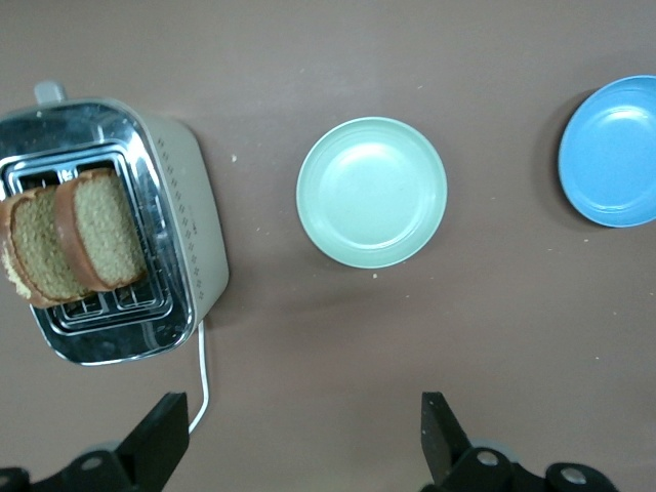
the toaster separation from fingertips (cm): 29.8
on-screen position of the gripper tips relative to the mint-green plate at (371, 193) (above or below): below
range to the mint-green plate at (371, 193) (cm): 54.3
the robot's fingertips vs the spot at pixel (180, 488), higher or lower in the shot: higher
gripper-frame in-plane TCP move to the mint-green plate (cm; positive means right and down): [+6.4, -10.7]
